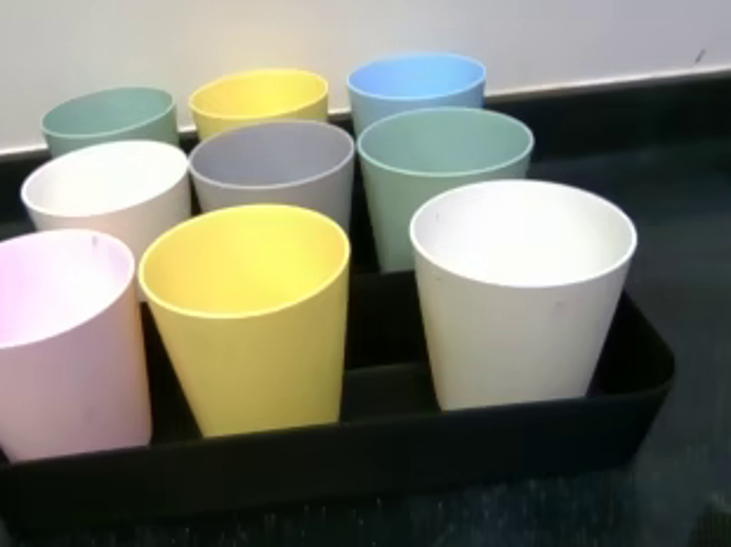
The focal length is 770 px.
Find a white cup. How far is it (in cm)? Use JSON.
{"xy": [522, 293], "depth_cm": 24.2}
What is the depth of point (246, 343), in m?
0.244
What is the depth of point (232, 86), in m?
0.436
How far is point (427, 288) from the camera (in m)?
0.266
